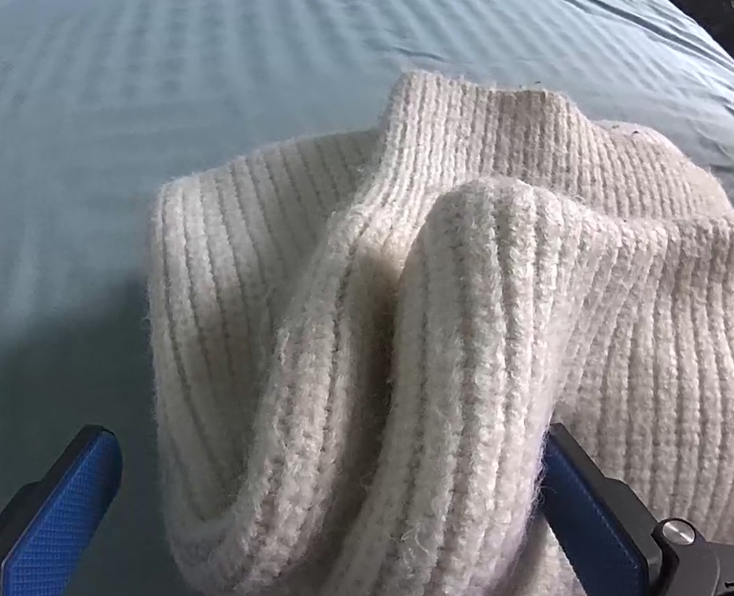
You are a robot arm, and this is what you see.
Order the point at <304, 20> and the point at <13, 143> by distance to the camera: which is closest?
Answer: point at <13, 143>
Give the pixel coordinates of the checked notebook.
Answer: Not in frame.
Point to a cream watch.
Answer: Not in the image.
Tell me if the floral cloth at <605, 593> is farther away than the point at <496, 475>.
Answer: No floral cloth in view.
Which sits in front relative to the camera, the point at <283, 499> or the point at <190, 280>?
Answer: point at <283, 499>
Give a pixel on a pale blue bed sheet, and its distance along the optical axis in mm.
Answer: <80, 94>, 314 millimetres
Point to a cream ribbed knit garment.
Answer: <472, 354>
